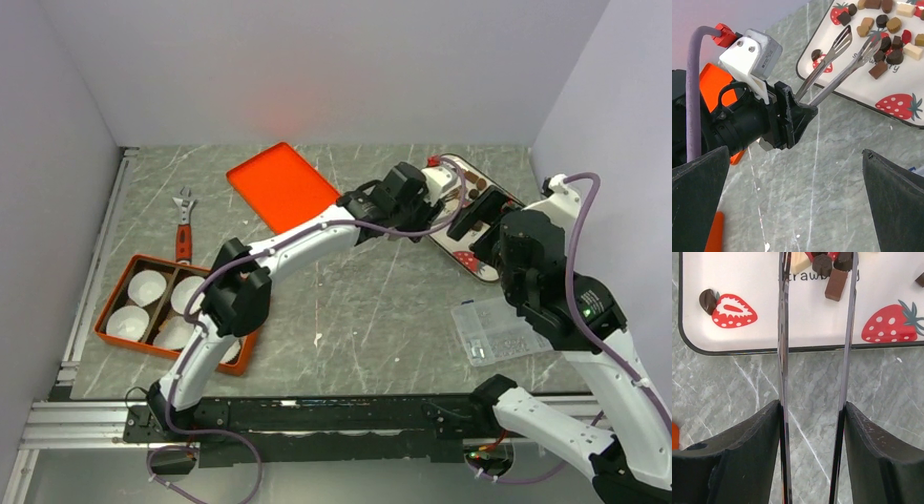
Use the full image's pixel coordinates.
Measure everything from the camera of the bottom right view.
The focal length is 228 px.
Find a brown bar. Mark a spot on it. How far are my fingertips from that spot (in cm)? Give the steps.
Where the fingertips would meet: at (813, 406), depth ≈ 14.9 cm
Brown bar: at (836, 284), depth ≈ 28.3 cm
Forward = object depth - fingertip depth = 28.3 - 14.9 = 13.4 cm
Right of the fingertips ≈ 2.3 cm
Down from the fingertips ≈ -13.6 cm
Total distance = sqrt(forward^2 + right^2 + down^2) = sqrt(13.4^2 + 2.3^2 + (-13.6)^2) = 19.2 cm
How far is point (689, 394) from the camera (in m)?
0.287
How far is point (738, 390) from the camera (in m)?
0.288
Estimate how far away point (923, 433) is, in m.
0.286
